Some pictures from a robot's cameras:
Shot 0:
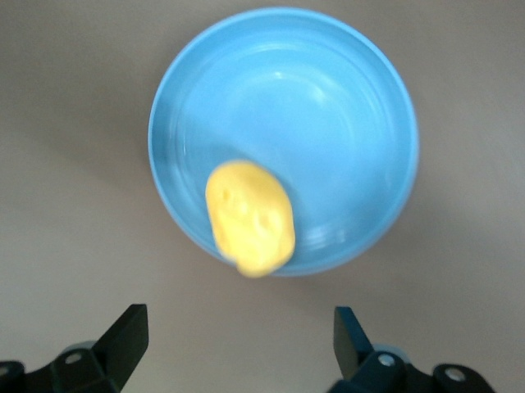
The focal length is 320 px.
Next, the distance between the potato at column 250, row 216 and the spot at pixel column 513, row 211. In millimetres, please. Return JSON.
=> {"result_mm": 209}
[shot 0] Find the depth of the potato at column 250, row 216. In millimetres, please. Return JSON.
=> {"result_mm": 228}
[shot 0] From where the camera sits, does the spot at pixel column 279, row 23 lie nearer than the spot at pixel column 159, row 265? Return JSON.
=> {"result": true}
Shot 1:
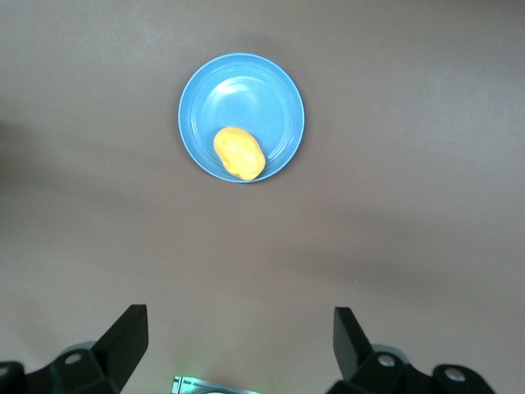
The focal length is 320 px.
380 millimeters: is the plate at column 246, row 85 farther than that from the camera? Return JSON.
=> {"result": true}
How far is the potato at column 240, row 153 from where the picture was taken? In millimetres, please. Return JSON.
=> {"result_mm": 485}
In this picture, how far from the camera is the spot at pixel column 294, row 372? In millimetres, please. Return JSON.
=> {"result_mm": 642}
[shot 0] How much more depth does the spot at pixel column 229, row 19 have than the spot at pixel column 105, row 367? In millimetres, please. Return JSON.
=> {"result_mm": 98}
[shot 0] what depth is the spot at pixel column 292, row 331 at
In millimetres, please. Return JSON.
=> {"result_mm": 321}
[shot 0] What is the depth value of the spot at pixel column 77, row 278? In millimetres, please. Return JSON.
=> {"result_mm": 331}
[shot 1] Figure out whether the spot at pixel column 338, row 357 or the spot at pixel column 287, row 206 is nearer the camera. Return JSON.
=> {"result": "spot at pixel column 338, row 357"}
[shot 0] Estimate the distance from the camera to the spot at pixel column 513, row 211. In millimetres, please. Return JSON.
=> {"result_mm": 250}
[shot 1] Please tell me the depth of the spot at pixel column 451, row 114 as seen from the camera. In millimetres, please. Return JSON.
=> {"result_mm": 512}
